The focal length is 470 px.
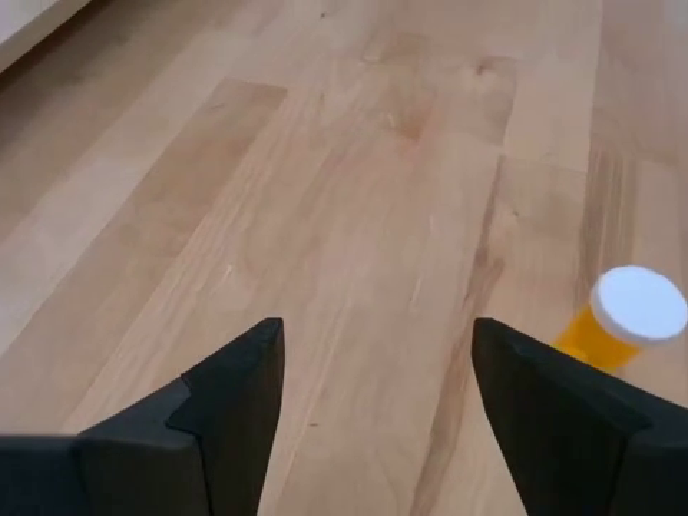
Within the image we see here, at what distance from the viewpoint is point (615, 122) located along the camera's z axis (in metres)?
0.283

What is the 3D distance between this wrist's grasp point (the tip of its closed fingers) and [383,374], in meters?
0.091

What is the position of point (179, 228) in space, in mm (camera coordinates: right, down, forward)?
(-86, -15, 241)

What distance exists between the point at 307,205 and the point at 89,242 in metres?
0.114

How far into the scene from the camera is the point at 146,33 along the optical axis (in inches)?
13.67

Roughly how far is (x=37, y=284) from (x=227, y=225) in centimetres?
9.6

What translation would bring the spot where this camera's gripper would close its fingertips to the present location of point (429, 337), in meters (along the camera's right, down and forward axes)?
(0.030, 0.014, 0.095)

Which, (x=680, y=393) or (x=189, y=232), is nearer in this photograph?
(x=680, y=393)

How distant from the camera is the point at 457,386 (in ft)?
0.629

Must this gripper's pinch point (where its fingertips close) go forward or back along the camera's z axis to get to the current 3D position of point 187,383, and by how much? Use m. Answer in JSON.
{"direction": "back", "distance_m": 0.036}

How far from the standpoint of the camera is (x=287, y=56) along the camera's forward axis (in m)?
0.326

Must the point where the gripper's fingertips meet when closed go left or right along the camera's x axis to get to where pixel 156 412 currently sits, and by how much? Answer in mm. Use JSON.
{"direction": "left", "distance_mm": 34}

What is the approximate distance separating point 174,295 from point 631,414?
0.641ft

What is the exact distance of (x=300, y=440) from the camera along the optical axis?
0.590ft

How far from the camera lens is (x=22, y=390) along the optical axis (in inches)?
7.55

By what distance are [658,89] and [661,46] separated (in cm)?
5.1

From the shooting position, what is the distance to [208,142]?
0.277 metres

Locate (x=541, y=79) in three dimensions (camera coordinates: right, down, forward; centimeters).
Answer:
(12.9, -11.7, 30.8)

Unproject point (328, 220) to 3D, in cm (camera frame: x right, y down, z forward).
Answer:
(-0.8, -2.0, 24.3)

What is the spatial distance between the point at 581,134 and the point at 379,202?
132 mm

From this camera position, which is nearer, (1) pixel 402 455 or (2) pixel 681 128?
(1) pixel 402 455

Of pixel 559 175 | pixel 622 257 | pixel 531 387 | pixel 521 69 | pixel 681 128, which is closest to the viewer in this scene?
pixel 531 387

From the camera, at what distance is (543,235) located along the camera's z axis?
23.5 cm

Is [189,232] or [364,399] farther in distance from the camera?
[189,232]

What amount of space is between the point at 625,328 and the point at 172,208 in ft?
0.699

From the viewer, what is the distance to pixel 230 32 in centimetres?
34.6

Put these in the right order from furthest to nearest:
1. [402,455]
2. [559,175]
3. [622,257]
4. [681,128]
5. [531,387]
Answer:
[681,128] > [559,175] > [622,257] > [402,455] > [531,387]
